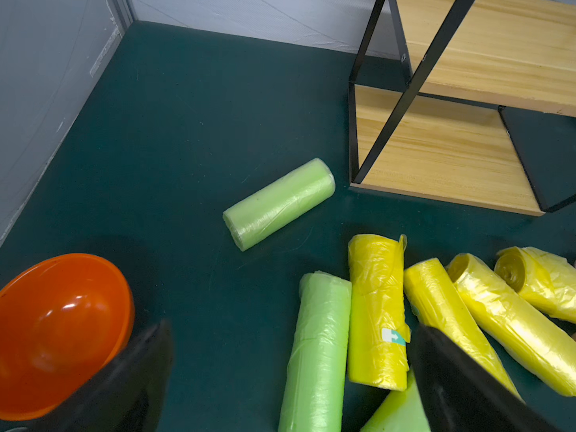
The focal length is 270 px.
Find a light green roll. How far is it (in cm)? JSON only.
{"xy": [278, 203], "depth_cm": 30.5}
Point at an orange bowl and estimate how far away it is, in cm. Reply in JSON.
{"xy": [52, 329], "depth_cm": 23.8}
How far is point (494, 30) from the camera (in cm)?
28.2
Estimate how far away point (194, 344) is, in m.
0.26
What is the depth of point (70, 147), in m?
0.35
